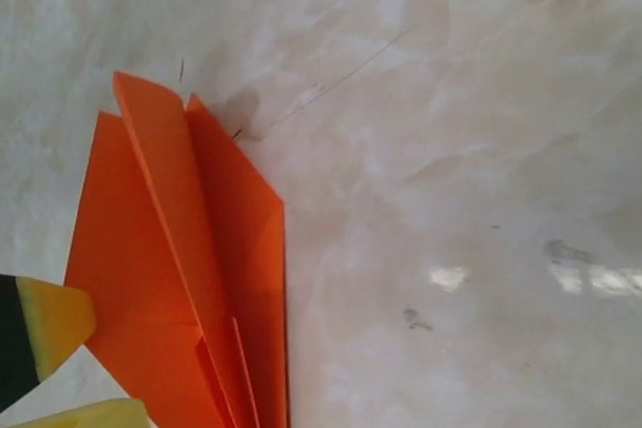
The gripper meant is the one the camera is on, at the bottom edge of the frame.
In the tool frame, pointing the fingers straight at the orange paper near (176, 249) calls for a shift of 3.3 in to the left and 1.3 in down.
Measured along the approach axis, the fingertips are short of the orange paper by 4.6 in.
